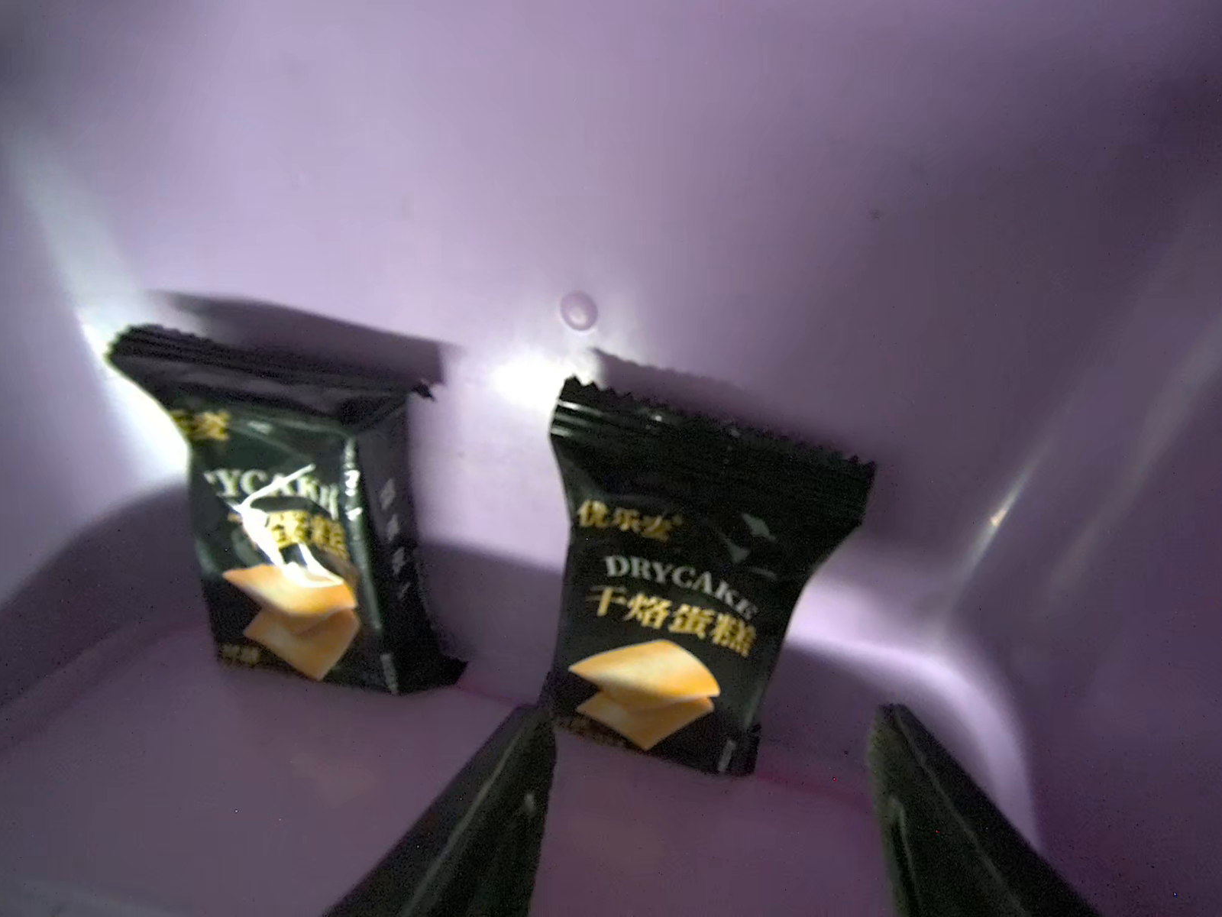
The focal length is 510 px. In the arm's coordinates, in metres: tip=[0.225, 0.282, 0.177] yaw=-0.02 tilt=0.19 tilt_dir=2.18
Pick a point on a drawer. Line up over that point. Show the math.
Drawer: at (741, 200)
Where the gripper would land: (721, 639)
Gap right in the image ≈ 0.001 m
Gap up in the image ≈ 0.089 m
Image right, in the arm's axes = (cos(yaw), sin(yaw)) = (cos(-0.02), sin(-0.02)) = (1.000, -0.020)
Image up, in the arm's axes = (-sin(yaw), cos(yaw)) = (0.020, 1.000)
Move = gap right × image right + gap up × image up = 0.001 × (1.000, -0.020) + 0.089 × (0.020, 1.000) = (0.003, 0.089) m
New position = tip + move = (0.225, 0.282) + (0.003, 0.089) = (0.228, 0.371) m
Length of the move = √(0.003² + 0.089²) = 0.089 m
Lined up already (within 0.02 m)? 0.089 ≥ 0.02, so no
